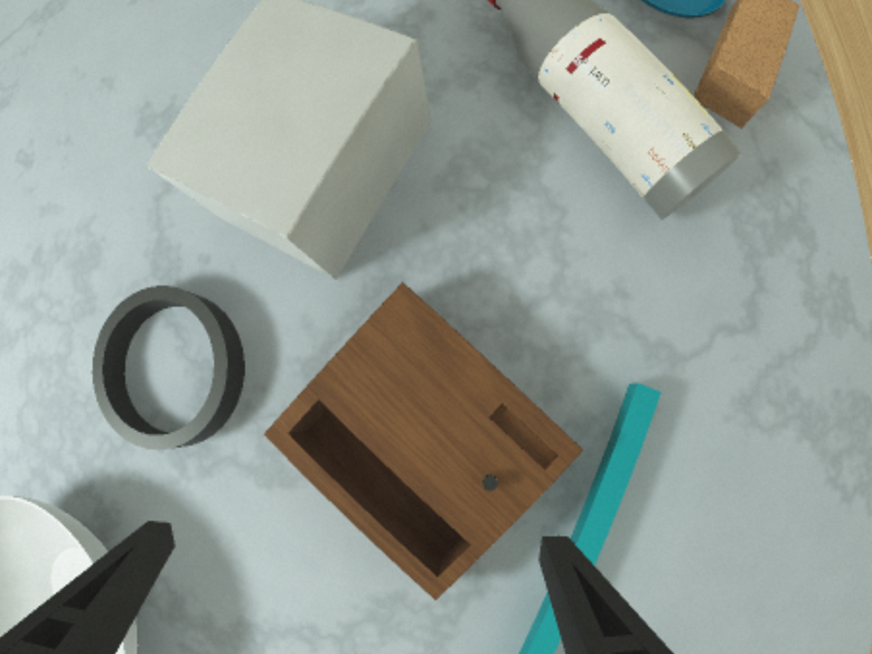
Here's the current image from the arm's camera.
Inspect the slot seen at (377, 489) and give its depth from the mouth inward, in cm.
Approx. 3 cm
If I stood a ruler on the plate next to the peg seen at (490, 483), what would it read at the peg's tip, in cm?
Approx. 1 cm
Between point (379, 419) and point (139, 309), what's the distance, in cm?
Approx. 16 cm
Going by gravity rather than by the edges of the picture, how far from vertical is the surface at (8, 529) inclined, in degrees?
Approx. 36 deg
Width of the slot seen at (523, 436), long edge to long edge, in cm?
Approx. 1 cm
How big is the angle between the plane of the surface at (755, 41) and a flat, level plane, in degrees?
Approx. 0 deg
